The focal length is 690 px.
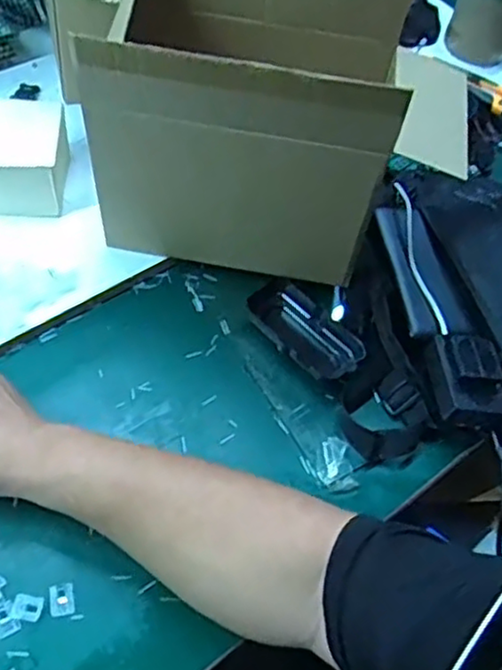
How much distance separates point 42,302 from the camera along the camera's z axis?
23.21 inches

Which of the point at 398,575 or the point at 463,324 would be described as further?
the point at 463,324

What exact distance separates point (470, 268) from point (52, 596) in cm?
44.4

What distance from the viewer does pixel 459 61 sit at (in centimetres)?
84.0

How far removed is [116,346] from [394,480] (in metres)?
0.259

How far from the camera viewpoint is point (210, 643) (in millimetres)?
479

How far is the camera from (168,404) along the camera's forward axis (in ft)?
1.862

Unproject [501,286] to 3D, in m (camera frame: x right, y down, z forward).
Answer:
(0.217, -0.042, 0.601)

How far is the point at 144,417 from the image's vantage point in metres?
0.559

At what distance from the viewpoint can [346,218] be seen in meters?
0.555

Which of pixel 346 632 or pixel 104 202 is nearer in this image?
pixel 346 632

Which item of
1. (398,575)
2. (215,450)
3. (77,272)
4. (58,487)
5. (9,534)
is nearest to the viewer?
(398,575)

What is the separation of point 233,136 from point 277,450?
24.9cm

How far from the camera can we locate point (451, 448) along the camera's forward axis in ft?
1.932

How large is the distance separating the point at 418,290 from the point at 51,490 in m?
0.364

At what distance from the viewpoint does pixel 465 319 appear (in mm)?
605

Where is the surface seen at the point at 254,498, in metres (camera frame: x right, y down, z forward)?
(0.002, 0.109, 0.461)

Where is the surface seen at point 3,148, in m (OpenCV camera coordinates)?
(-0.220, -0.165, 0.608)

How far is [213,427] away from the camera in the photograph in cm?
56.4

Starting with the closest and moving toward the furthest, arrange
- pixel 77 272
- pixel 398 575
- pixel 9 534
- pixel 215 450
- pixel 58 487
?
1. pixel 398 575
2. pixel 58 487
3. pixel 9 534
4. pixel 215 450
5. pixel 77 272

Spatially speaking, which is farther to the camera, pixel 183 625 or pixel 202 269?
pixel 202 269

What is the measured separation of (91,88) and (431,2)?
0.647 m

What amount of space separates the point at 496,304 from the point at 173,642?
0.377 m
